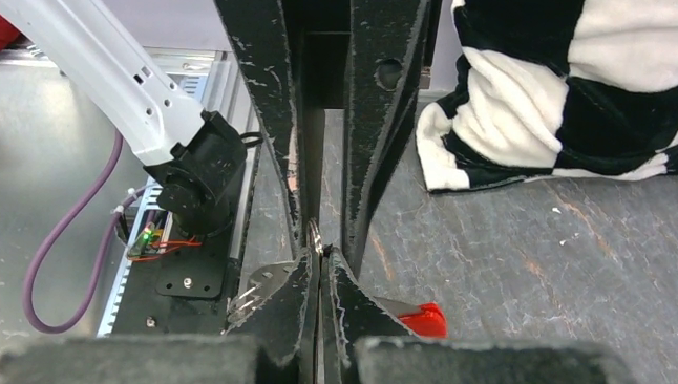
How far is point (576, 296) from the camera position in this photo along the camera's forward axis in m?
0.506

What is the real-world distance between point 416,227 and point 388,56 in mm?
429

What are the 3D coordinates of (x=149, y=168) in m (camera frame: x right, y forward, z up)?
(-0.175, 0.413, 0.022)

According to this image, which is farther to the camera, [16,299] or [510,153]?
[510,153]

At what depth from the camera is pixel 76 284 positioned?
471mm

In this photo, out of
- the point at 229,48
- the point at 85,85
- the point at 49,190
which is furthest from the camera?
the point at 229,48

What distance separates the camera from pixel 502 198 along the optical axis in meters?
0.579

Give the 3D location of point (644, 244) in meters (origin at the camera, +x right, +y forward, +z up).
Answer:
(0.369, 0.552, -0.064)

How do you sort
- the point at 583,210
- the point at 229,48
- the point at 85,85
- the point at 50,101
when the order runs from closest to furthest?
the point at 85,85 → the point at 583,210 → the point at 50,101 → the point at 229,48

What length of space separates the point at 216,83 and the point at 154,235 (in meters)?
0.268

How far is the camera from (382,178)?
0.173 meters

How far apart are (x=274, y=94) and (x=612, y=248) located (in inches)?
21.33

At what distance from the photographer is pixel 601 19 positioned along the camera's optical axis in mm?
426

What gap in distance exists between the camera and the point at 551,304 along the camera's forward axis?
49.8 centimetres

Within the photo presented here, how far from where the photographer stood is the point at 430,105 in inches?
24.97

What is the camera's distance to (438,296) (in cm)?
49.5

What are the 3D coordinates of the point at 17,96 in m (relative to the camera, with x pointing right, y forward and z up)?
(-0.453, 0.624, 0.135)

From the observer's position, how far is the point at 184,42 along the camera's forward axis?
0.708 metres

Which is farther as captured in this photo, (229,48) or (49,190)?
(229,48)

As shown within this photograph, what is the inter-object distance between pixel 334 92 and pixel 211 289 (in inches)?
13.60

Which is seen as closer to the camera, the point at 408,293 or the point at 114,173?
the point at 408,293

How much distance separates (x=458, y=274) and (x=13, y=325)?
469 mm

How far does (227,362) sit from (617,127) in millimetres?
587
